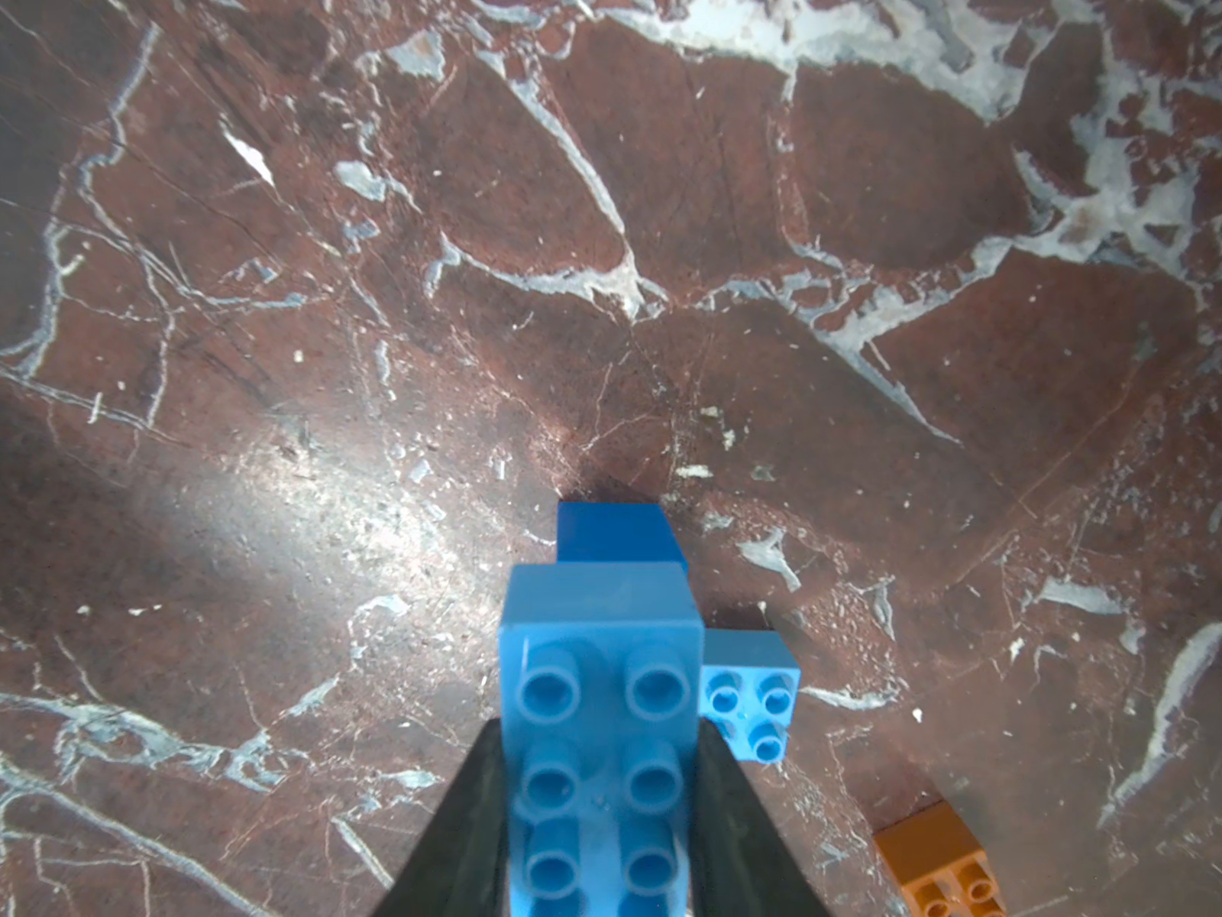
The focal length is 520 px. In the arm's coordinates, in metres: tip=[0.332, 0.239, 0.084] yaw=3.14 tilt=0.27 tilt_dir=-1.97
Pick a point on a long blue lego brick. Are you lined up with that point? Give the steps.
Long blue lego brick: at (602, 716)
Where the gripper would land: (599, 744)
Error right in the picture ≈ -0.001 m
Error up in the picture ≈ 0.015 m
Picture right, in the arm's axes = (cos(yaw), sin(yaw)) = (cos(3.14), sin(3.14)) = (-1.000, 0.002)
Picture up, in the arm's axes = (-sin(yaw), cos(yaw)) = (-0.002, -1.000)
Move = error right × picture right + error up × picture up = -0.001 × (-1.000, 0.002) + 0.015 × (-0.002, -1.000) = (0.001, -0.015) m
New position = tip + move = (0.332, 0.239) + (0.001, -0.015) = (0.333, 0.224) m
Distance to move = √(0.001² + (-0.015)²) = 0.015 m
Lined up (within 0.02 m)? 0.015 < 0.02, so yes
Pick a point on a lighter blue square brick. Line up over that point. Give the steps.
Lighter blue square brick: at (751, 693)
Where the gripper would land: (599, 744)
Error right in the picture ≈ 0.053 m
Error up in the picture ≈ -0.031 m (measured in the arm's xy plane; from this camera angle, the point appears above the landing spot)
Picture right, in the arm's axes = (cos(yaw), sin(yaw)) = (cos(3.14), sin(3.14)) = (-1.000, 0.002)
Picture up, in the arm's axes = (-sin(yaw), cos(yaw)) = (-0.002, -1.000)
Move = error right × picture right + error up × picture up = 0.053 × (-1.000, 0.002) + (-0.031) × (-0.002, -1.000) = (-0.053, 0.031) m
New position = tip + move = (0.332, 0.239) + (-0.053, 0.031) = (0.279, 0.270) m
Distance to move = √((-0.053)² + 0.031²) = 0.061 m
Lined up before the move (within 0.02 m)? 0.061 ≥ 0.02, so no
